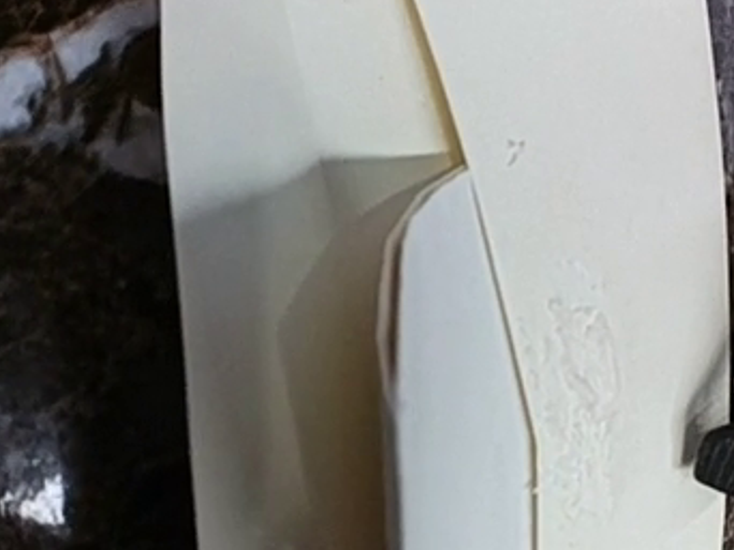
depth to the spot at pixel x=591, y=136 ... 13.1 centimeters.
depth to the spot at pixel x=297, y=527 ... 9.3 centimeters.
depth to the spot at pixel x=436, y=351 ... 10.0 centimeters.
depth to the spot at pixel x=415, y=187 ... 10.3 centimeters.
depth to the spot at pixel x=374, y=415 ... 9.8 centimeters.
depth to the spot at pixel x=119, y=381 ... 8.1 centimeters.
